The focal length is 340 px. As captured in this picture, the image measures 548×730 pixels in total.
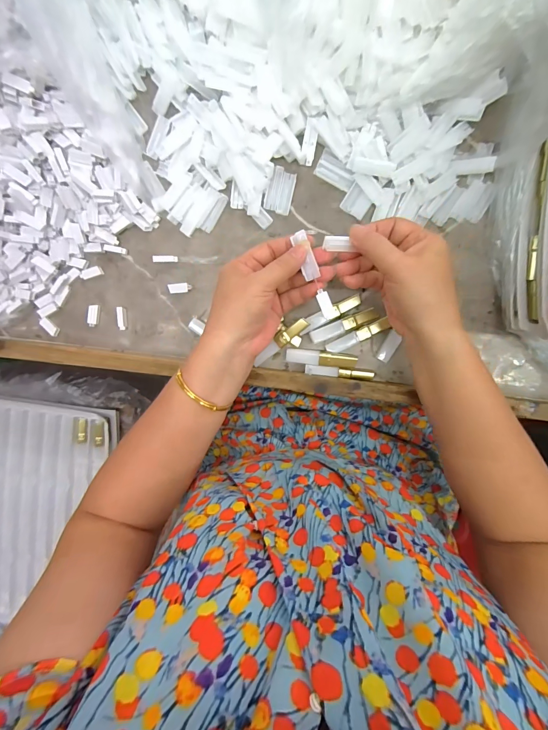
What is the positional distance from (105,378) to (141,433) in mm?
348

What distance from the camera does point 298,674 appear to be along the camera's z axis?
0.16m

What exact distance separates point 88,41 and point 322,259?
0.27 m

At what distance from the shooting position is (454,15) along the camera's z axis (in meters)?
0.27

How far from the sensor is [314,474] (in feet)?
0.93

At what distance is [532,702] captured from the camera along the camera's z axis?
0.17 metres

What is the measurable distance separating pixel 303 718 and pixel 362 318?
306mm

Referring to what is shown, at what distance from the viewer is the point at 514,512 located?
27.6 centimetres

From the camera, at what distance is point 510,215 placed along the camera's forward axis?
32.1 cm

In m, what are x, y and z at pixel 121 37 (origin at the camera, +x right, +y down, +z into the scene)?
(-0.149, -0.320, 0.328)

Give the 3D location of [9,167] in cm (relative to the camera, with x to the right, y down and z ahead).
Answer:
(-25.5, -19.0, 32.3)

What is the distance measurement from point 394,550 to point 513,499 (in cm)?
13.3

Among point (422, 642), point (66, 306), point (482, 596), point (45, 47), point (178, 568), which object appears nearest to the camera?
point (422, 642)

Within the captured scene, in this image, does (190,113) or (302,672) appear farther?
(190,113)

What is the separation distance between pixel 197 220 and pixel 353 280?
0.18 metres

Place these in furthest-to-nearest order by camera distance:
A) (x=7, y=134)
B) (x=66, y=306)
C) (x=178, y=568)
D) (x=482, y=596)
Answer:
(x=66, y=306) → (x=7, y=134) → (x=482, y=596) → (x=178, y=568)

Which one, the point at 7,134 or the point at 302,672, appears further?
the point at 7,134

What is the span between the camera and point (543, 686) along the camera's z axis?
0.597 feet

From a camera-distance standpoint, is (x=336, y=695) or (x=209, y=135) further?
(x=209, y=135)

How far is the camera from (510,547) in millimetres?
285

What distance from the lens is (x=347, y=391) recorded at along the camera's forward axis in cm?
35.4

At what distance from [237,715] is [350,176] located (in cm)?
41.6

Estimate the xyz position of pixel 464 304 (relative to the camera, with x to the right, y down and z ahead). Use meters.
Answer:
(0.206, -0.065, 0.363)
